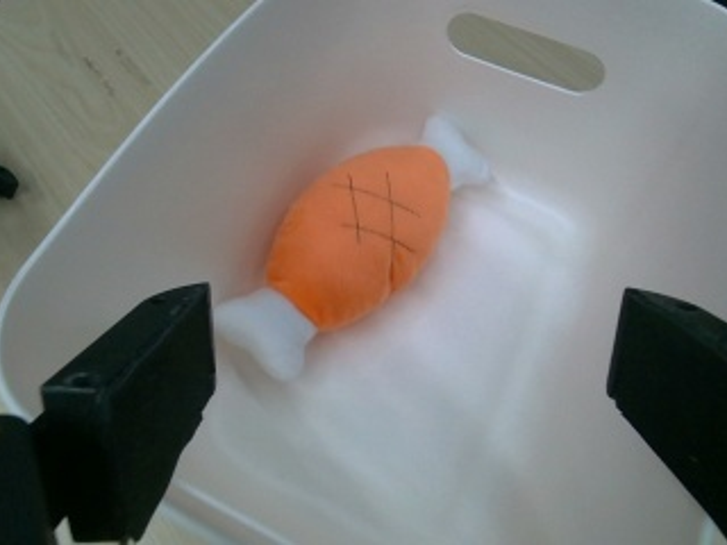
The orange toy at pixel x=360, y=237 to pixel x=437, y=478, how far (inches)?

roughly 5.1 in

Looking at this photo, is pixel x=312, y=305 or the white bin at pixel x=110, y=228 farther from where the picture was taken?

pixel x=312, y=305

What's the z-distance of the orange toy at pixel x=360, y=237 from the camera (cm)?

roughly 25.3 cm

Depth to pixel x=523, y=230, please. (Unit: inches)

roughly 12.6 in

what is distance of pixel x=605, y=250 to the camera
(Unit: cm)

roughly 29.5 cm

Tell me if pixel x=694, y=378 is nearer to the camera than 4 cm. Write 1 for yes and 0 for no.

0

